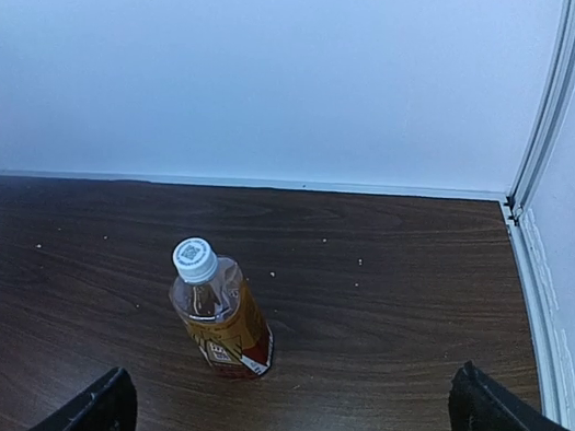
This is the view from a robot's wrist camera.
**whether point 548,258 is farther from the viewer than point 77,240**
No

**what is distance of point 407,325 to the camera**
~40.0 centimetres

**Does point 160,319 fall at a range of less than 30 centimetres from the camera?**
No

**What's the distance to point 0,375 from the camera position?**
~37.0 centimetres

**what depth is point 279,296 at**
~44.6 centimetres

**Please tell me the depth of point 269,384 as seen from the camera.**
~36.7 centimetres

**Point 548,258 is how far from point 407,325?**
~24.0 centimetres

